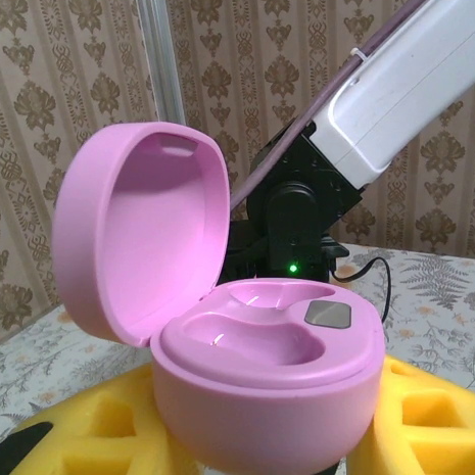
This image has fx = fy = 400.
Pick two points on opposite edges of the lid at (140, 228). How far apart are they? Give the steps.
Physical size ≈ 3.9 cm
Edges: (124, 343), (155, 122)
Apparent size = √((155 - 124)² + (343 - 122)²) = 223 px
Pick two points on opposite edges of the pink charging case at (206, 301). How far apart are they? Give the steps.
Physical size ≈ 5.9 cm
Edges: (72, 162), (349, 450)
Apparent size = √((349 - 72)² + (450 - 162)²) = 400 px
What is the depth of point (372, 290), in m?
0.589
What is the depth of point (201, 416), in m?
0.055
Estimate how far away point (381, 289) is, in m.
0.589
